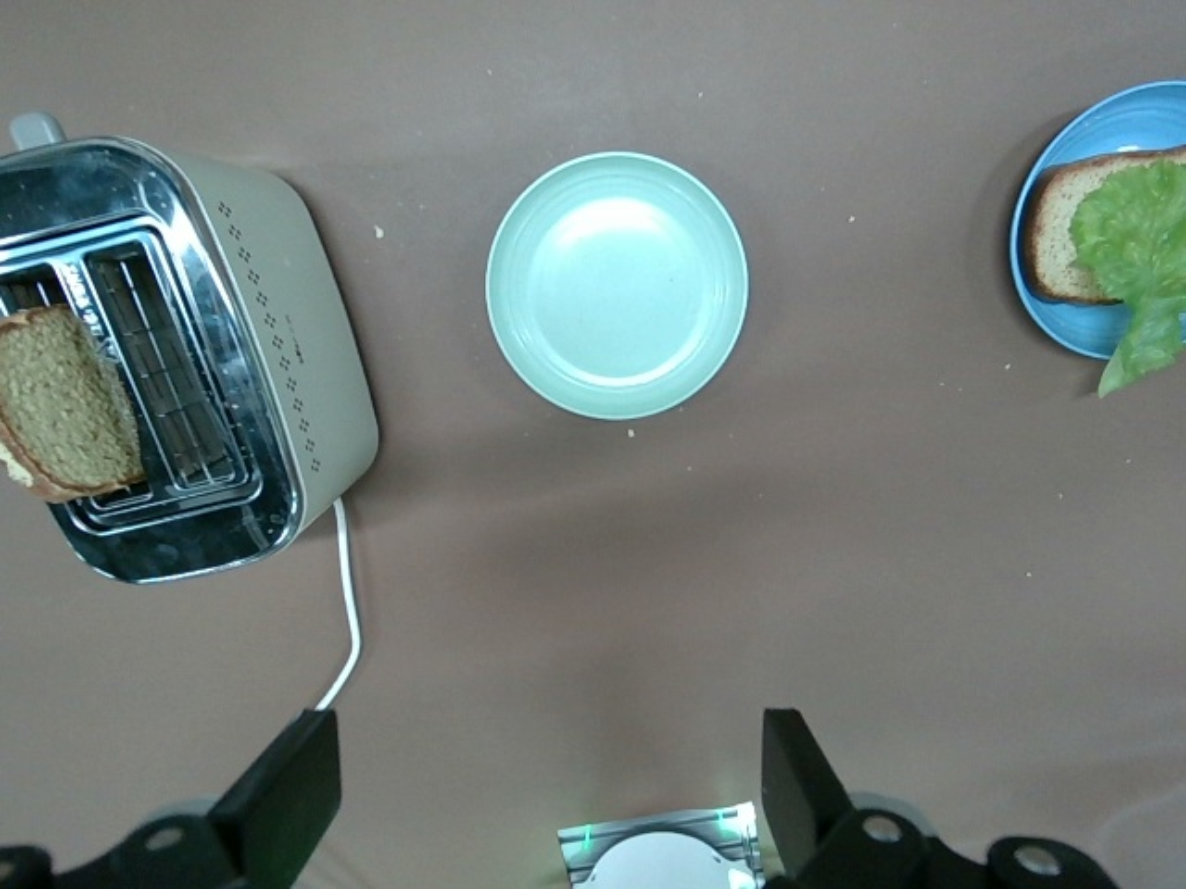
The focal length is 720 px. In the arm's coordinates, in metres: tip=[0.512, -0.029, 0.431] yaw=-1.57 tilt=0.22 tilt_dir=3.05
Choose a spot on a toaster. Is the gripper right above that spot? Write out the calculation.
Toaster: at (304, 352)
Spot straight below the gripper: (595, 369)
Offset right in the picture ≈ -0.187 m
Offset up in the picture ≈ 0.036 m
Picture right, in the arm's axes = (cos(yaw), sin(yaw)) = (cos(-1.57), sin(-1.57)) = (0.001, -1.000)
Picture up, in the arm's axes = (-sin(yaw), cos(yaw)) = (1.000, 0.001)
Move = offset right * picture right + offset up * picture up = -0.187 * (0.001, -1.000) + 0.036 * (1.000, 0.001) = (0.036, 0.187) m
Goal = tip + move = (0.512, -0.029) + (0.036, 0.187) = (0.548, 0.158) m
Length of the move = sqrt(0.036^2 + 0.187^2) = 0.190 m
Lined up (within 0.02 m)? 0.190 >= 0.02, so no
